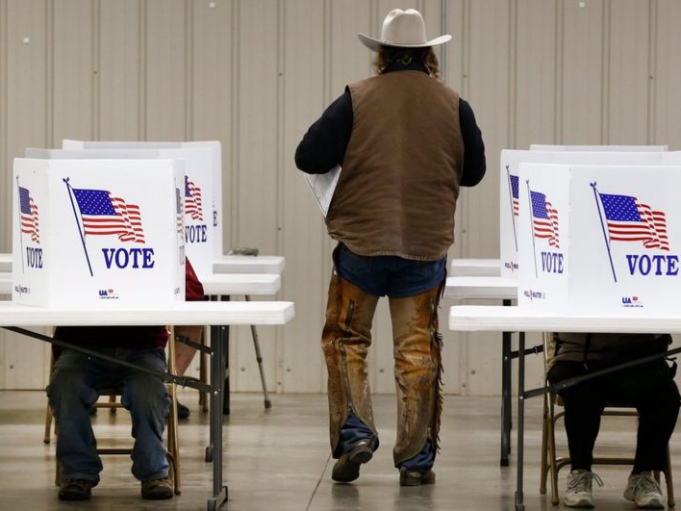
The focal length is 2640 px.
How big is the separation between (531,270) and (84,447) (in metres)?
1.65

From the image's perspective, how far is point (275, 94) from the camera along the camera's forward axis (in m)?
14.4

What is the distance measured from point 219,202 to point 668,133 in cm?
342

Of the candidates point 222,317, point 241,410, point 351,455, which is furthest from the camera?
point 241,410

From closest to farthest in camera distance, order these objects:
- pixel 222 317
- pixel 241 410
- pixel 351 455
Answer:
pixel 222 317
pixel 351 455
pixel 241 410

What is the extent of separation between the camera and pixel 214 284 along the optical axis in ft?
35.1

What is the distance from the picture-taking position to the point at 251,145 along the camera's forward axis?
47.5 feet

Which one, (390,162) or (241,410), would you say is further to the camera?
(241,410)

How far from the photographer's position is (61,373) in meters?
8.74

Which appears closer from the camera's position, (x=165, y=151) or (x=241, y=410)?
(x=165, y=151)

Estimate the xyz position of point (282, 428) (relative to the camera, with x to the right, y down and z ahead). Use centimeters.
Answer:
(-27, 80, 1216)

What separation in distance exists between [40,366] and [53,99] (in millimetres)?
1479

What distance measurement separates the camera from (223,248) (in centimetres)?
1453

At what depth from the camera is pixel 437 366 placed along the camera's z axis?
30.9 feet

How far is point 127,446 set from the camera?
11.3 meters

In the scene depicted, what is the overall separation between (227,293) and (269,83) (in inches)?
156

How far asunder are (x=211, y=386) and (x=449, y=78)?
6.24m

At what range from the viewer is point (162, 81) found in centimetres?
1450

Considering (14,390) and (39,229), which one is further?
(14,390)

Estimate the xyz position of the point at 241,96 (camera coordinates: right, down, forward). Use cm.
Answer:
(-54, -87, 1447)

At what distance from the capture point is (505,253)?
1087 cm

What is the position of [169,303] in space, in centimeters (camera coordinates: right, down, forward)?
(-52, 15, 809)

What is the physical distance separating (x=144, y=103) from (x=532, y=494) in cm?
581
